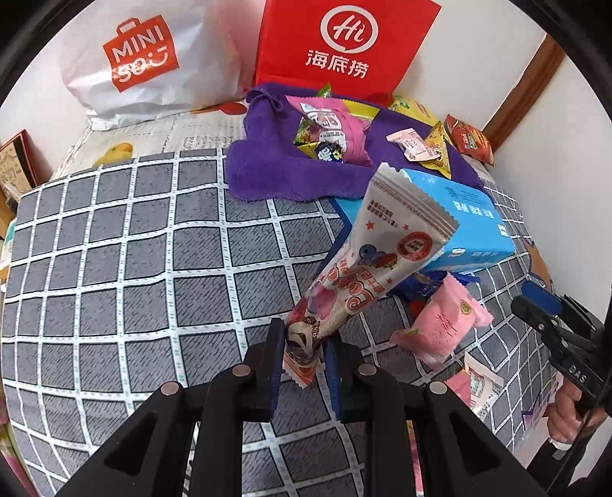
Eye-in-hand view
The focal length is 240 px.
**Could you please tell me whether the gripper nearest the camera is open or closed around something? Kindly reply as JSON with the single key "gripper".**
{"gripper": "closed around something"}

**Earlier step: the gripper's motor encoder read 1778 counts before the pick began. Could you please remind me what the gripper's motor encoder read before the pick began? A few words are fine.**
1778 counts

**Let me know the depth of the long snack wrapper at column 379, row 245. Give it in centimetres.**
About 7.9cm from the camera.

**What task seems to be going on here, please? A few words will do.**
Picking up and sorting snacks

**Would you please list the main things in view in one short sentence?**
There are snack packets, a red bag, a white bag with red print, a purple cloth, a blue box, a checked cover and black grippers.

